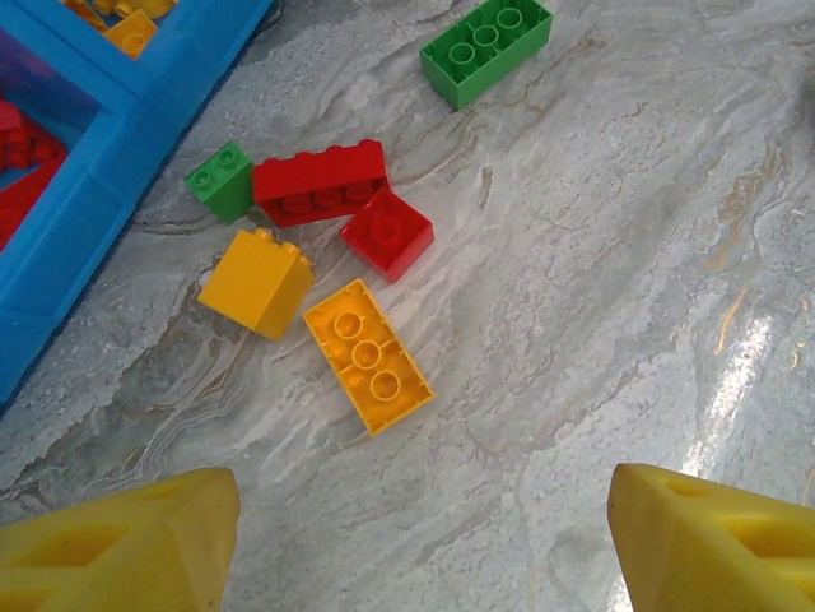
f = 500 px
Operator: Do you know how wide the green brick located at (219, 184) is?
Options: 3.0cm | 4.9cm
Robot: 3.0cm
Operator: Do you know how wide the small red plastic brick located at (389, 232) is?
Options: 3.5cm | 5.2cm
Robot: 3.5cm
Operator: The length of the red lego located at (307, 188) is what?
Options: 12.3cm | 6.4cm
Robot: 6.4cm
